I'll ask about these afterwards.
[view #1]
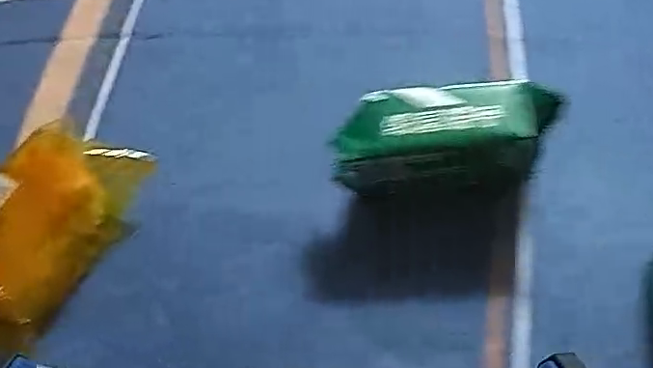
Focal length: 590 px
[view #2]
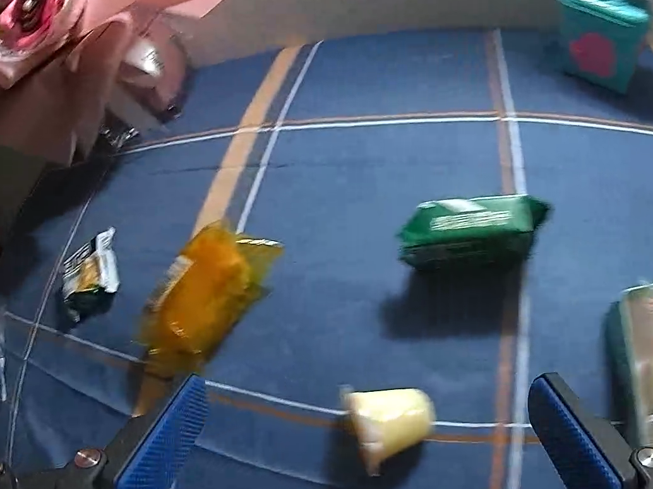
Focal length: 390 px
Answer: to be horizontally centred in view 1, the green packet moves left.
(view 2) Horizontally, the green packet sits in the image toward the right.
